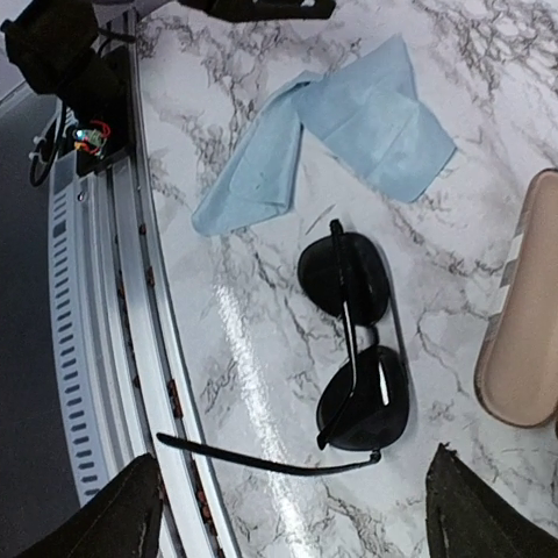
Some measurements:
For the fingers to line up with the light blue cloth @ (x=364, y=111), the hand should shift 5.9 centimetres to the right.
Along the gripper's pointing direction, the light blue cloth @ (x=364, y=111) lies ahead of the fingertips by 25.8 centimetres.
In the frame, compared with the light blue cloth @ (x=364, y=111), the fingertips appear lower.
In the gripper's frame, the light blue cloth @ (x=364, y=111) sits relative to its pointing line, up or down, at 7.6 centimetres up.
